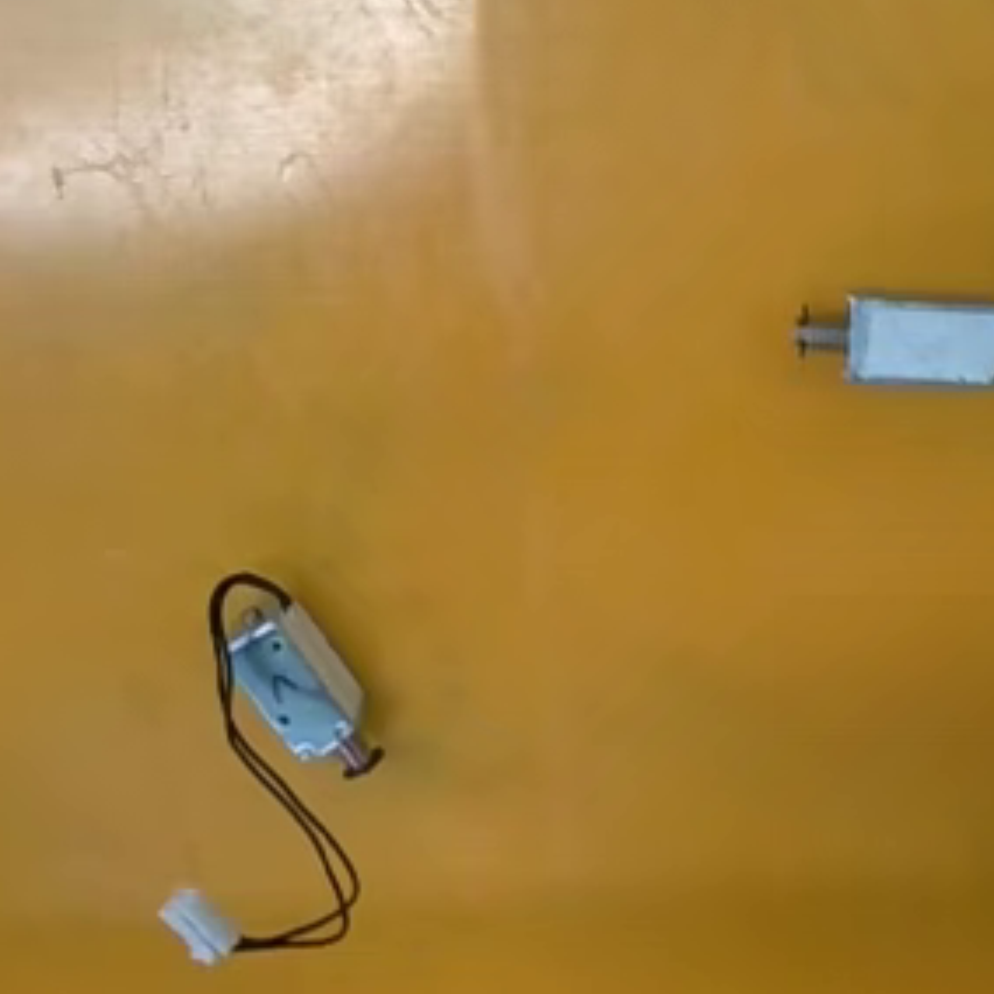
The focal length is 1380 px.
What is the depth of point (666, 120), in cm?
18.1
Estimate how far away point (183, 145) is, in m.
0.18
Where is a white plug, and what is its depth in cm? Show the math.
Position in the image: (208, 932)
Edges: (171, 899), (225, 953)
Span in pixels = √((225 − 171)² + (953 − 899)²) = 76 px
Real span ≈ 1.3 cm
Depth = focal length × real span ÷ span in pixels = 1380 × 1.3 ÷ 76 = 23.6 cm
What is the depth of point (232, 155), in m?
0.18
